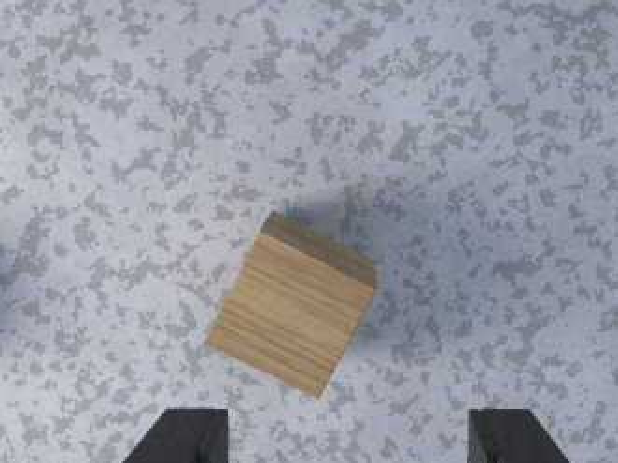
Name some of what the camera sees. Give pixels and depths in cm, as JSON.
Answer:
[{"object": "cube", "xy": [294, 305], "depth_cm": 39.4}]

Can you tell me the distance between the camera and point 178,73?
0.44 meters

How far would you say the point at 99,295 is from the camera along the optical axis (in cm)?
46.3

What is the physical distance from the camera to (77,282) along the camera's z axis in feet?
1.52

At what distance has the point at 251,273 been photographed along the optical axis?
15.46 inches

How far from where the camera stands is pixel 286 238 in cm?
39.9
